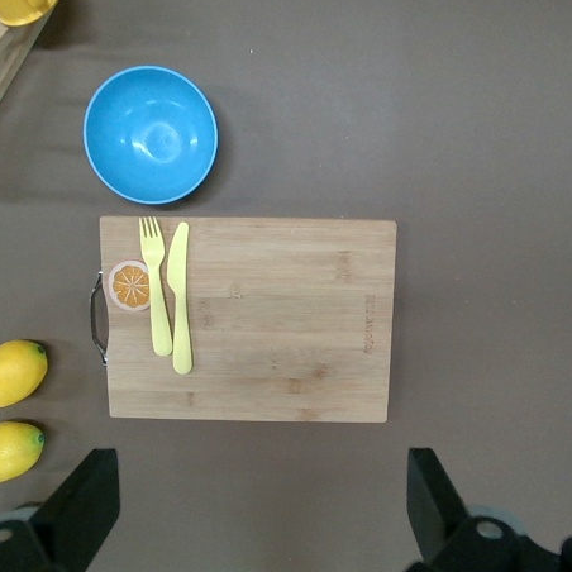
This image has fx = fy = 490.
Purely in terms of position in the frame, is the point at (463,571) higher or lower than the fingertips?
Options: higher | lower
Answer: lower
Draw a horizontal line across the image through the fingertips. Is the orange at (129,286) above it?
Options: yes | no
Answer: yes
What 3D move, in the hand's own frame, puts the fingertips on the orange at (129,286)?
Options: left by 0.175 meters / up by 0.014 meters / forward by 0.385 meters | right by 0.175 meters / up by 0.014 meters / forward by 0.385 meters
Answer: left by 0.175 meters / up by 0.014 meters / forward by 0.385 meters
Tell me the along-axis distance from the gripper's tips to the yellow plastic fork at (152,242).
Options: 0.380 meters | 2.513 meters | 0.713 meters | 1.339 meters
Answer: 0.380 meters
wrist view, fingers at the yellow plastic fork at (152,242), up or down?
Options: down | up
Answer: up
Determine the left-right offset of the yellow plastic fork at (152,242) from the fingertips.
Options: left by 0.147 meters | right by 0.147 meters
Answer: left by 0.147 meters
